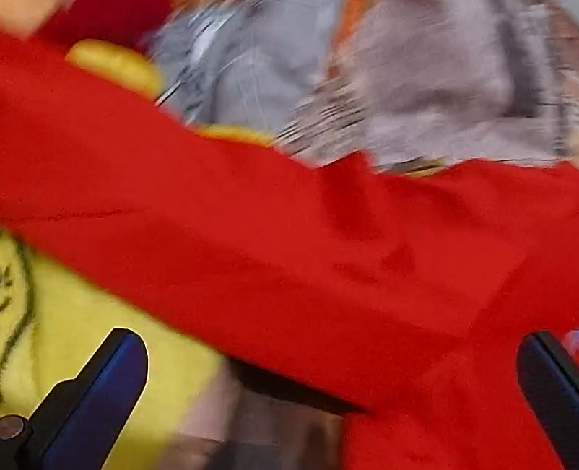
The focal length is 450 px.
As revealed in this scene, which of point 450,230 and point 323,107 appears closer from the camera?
point 450,230

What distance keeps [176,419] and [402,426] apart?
0.123 metres

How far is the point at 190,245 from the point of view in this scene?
0.644 feet

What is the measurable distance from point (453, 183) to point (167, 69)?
10.09 inches

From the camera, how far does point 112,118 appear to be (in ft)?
0.787

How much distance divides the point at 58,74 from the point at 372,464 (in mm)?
283

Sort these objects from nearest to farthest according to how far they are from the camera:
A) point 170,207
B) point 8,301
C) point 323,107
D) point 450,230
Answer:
1. point 8,301
2. point 170,207
3. point 450,230
4. point 323,107

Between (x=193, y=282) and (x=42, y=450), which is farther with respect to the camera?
(x=193, y=282)

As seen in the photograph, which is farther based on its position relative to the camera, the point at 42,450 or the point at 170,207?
the point at 170,207

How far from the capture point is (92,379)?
9.2 centimetres

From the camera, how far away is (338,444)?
0.686ft

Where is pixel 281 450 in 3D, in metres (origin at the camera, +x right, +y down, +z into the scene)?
(-0.006, 0.106, 0.200)

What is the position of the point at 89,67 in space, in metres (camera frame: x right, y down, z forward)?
(-0.143, -0.114, 0.273)

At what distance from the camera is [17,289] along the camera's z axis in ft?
0.516

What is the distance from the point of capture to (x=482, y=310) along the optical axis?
290 millimetres

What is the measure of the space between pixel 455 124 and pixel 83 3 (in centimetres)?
35.9

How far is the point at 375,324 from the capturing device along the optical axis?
22.9 cm

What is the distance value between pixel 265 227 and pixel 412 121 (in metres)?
0.237

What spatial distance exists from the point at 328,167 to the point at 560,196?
0.214 metres

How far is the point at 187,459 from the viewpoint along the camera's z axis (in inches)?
6.19

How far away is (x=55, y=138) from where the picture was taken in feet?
0.656

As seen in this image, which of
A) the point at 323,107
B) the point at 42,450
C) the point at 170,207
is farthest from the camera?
the point at 323,107

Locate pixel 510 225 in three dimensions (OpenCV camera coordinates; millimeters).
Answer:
(181, -6, 333)
